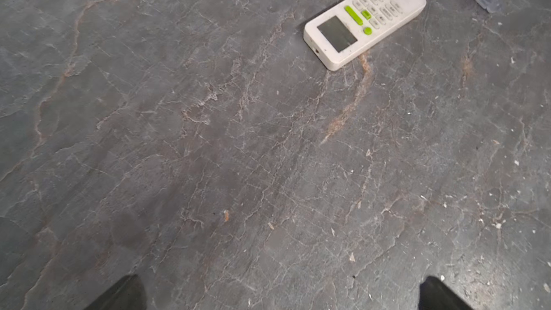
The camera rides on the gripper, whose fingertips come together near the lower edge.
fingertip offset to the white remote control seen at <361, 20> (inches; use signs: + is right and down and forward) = (3.7, -2.3, 10.1)
